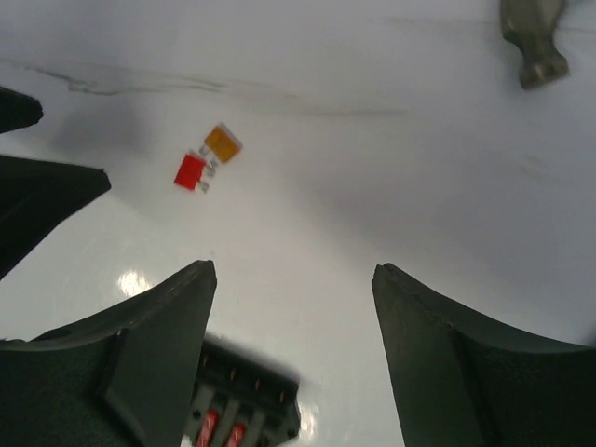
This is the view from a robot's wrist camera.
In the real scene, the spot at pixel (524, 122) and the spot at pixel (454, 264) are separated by 8.4 cm, point to point.
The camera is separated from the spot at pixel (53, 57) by 21.6 cm.
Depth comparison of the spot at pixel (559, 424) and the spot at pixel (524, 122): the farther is the spot at pixel (524, 122).
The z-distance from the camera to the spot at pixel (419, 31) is 19.3 cm.
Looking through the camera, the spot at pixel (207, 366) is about 20.6 cm away.
